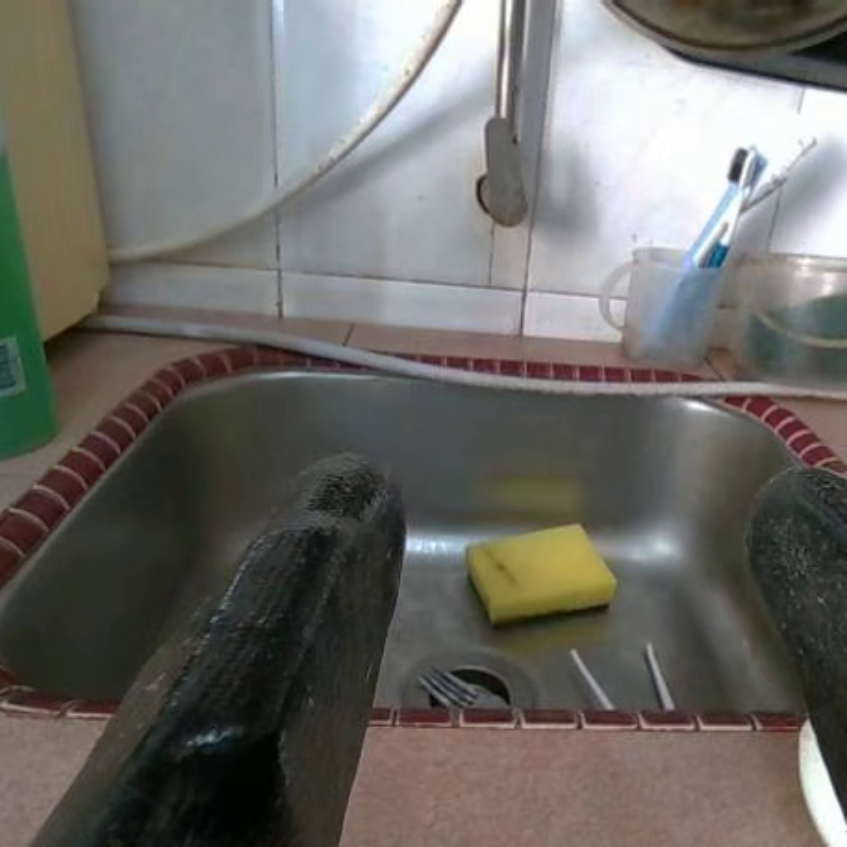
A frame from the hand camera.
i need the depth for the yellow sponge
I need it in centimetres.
53.9 centimeters
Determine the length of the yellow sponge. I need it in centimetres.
10.0 centimeters
